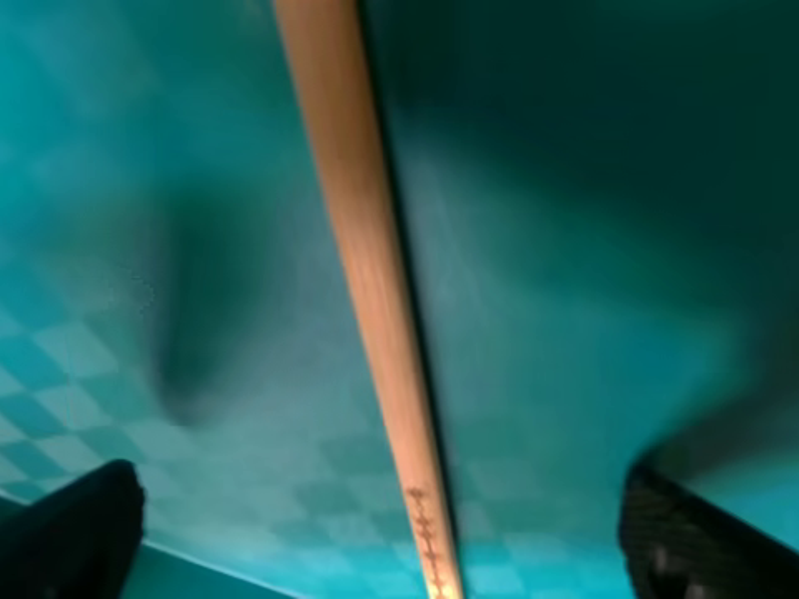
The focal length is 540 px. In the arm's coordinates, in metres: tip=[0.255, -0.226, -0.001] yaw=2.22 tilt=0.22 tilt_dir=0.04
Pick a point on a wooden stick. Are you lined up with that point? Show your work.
Wooden stick: at (340, 49)
Where the gripper would land: (383, 462)
Error right in the picture ≈ -0.005 m
Error up in the picture ≈ 0.071 m
Picture right, in the arm's axes = (cos(yaw), sin(yaw)) = (cos(2.22), sin(2.22)) = (-0.605, 0.797)
Picture up, in the arm's axes = (-sin(yaw), cos(yaw)) = (-0.797, -0.605)
Move = error right × picture right + error up × picture up = -0.005 × (-0.605, 0.797) + 0.071 × (-0.797, -0.605) = (-0.054, -0.047) m
Target = tip + move = (0.255, -0.226) + (-0.054, -0.047) = (0.201, -0.273) m
Distance to move = √((-0.054)² + (-0.047)²) = 0.072 m
Lined up (within 0.02 m)? 0.072 ≥ 0.02, so no
